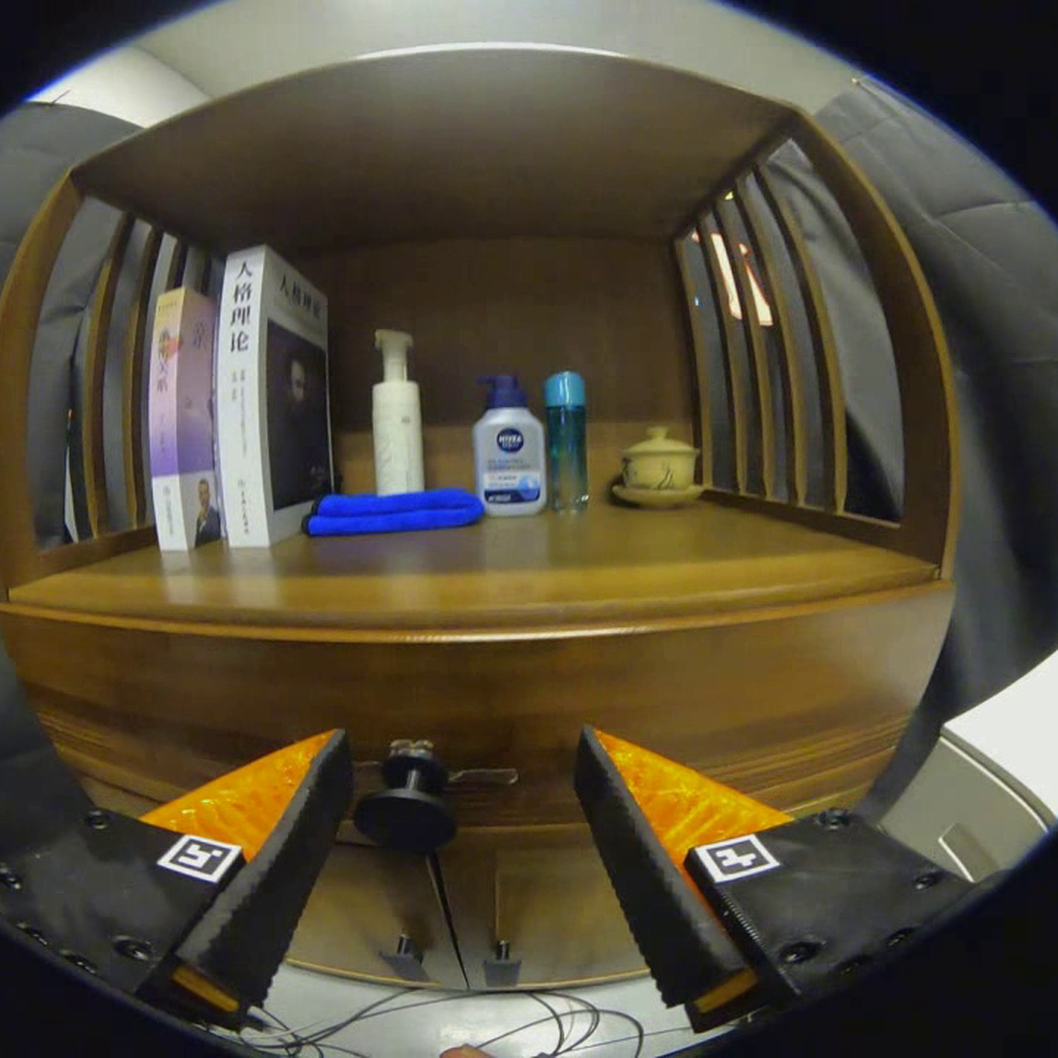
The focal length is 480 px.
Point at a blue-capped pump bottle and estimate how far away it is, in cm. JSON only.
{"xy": [509, 450], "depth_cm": 39.3}
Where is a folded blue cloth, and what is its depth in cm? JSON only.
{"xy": [391, 512], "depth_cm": 35.7}
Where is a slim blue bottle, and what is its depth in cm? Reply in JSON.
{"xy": [566, 438], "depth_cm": 40.6}
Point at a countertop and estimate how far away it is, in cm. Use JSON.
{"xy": [478, 573], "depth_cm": 23.0}
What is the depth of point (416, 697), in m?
0.176
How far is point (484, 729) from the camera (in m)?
0.178
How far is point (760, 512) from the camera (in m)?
0.361
